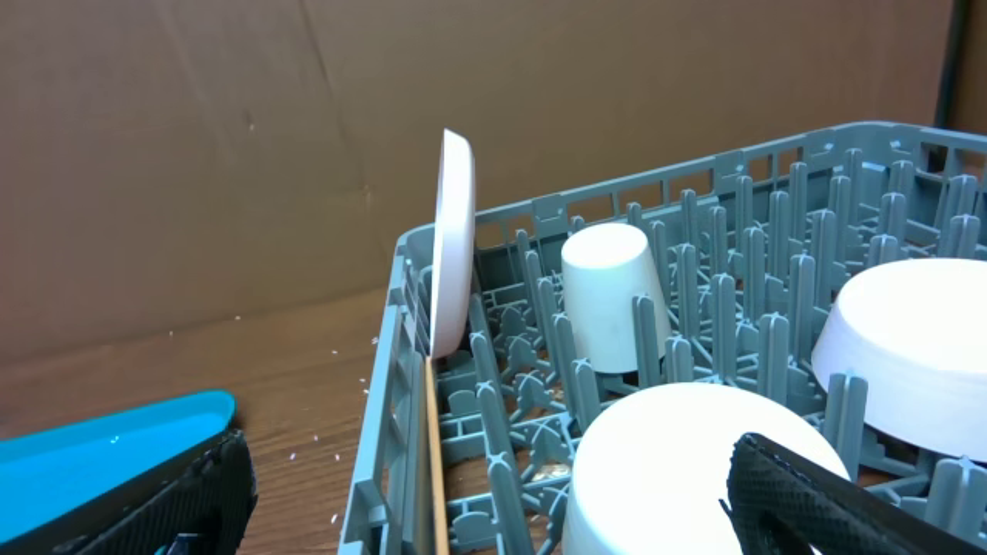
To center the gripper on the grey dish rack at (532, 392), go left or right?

Right

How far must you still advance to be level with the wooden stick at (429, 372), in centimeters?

22.9 centimeters

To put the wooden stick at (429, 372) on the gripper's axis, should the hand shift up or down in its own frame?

Down

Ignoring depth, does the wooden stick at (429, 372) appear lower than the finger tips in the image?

No

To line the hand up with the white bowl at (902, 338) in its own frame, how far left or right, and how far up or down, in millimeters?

191 millimeters right, 50 millimeters down

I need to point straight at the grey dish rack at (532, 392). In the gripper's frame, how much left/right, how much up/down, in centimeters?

3.0 centimeters right, 15.3 centimeters down

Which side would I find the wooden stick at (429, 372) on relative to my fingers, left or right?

Left

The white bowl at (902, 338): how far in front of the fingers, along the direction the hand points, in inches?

5.0 inches

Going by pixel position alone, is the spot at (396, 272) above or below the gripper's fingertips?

Above

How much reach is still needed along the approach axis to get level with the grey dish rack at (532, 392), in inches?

8.6 inches

